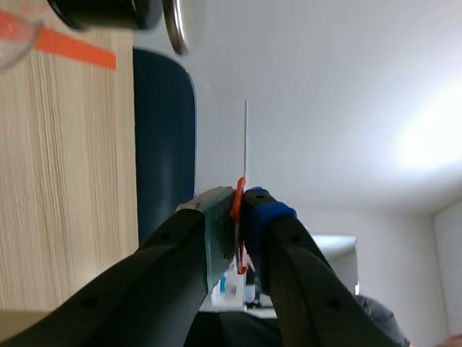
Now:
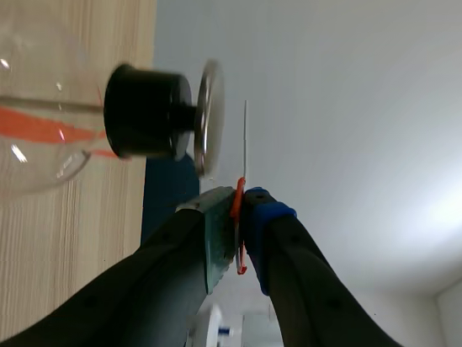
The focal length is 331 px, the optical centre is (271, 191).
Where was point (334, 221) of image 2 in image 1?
[336, 143]
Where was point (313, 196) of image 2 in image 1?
[315, 116]
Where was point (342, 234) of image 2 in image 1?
[344, 155]
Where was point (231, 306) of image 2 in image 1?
hidden
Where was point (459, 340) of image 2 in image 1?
[451, 255]
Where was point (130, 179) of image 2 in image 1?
[115, 93]
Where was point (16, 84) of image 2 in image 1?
out of view
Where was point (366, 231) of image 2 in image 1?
[368, 152]
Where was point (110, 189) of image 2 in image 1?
[94, 103]
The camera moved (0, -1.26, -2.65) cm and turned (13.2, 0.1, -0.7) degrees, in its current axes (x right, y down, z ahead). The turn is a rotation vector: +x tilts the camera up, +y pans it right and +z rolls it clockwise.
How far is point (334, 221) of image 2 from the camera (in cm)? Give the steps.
Same point in image 1: (336, 143)
Lens distortion: small
Corrected for the turn = (336, 143) rotated by (-13.2, -0.1, 0.7) degrees = (335, 220)
Shift in x = 335 - 334 = 1 px, too small to triangulate
Estimated depth ≈ 186.3 cm
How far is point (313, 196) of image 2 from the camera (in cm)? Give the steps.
Same point in image 1: (315, 116)
Lens distortion: small
Corrected for the turn = (315, 116) rotated by (-13.2, -0.1, 0.7) degrees = (314, 194)
Shift in y = 194 - 196 = -2 px, too small to triangulate
Estimated depth ≈ 165.4 cm
